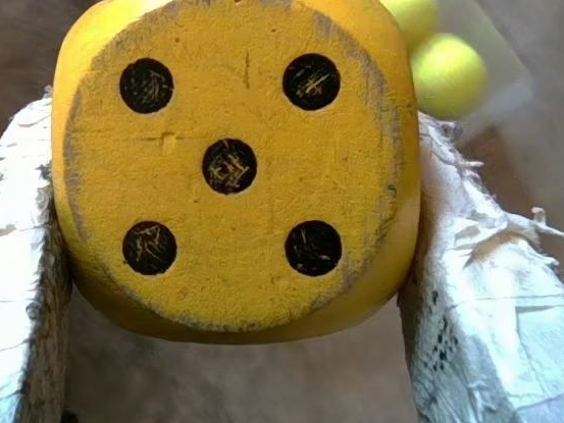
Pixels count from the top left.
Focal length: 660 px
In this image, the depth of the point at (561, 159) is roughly 25.7 inches.
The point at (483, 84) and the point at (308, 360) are 11.2 inches apart.
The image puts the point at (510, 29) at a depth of 25.2 inches.
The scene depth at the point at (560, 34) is 25.5 inches.
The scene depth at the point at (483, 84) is 22.8 inches.
